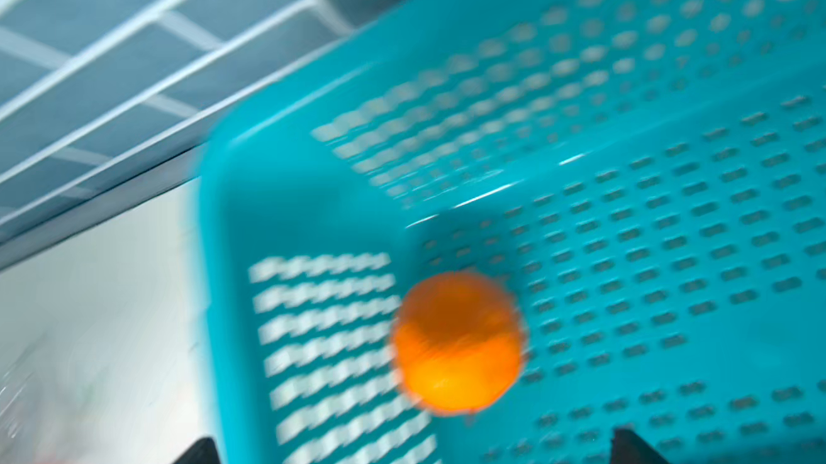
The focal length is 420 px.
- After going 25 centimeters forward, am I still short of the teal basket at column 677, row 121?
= No
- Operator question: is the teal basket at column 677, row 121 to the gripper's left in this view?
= No
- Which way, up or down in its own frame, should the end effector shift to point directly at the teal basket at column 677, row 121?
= up
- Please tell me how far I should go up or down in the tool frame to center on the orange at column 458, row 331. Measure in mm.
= down by 25
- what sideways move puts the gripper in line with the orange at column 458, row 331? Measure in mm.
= right by 21
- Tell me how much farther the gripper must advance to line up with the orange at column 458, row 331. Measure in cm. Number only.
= 6.5
